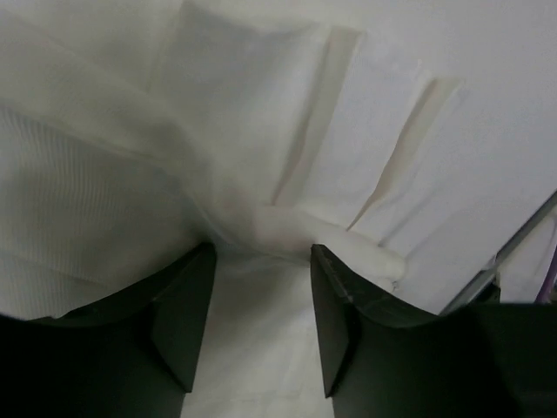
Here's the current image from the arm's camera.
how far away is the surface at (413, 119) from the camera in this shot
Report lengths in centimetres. 18.7 cm or so.
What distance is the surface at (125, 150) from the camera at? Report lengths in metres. Estimated at 0.109 m.
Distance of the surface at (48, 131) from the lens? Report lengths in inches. About 3.8 in from the camera.
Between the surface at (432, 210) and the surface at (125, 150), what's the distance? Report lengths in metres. The distance is about 0.213 m.
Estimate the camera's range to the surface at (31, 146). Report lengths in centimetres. Roughly 9.6 cm.
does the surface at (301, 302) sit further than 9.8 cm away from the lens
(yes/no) yes
